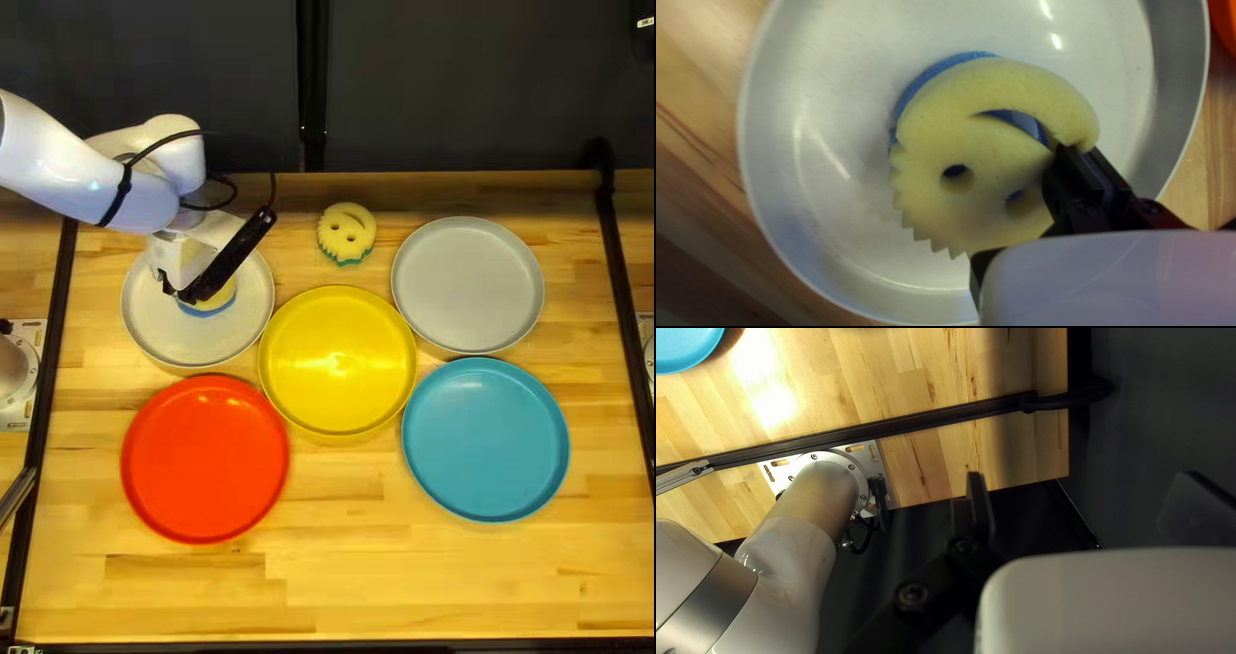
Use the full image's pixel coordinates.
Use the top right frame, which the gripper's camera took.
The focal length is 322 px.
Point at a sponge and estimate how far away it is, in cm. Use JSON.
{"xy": [994, 133], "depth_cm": 13.8}
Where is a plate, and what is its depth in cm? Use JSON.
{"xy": [855, 242], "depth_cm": 18.6}
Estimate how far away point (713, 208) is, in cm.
16.0
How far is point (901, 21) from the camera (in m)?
0.147
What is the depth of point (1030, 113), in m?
0.134
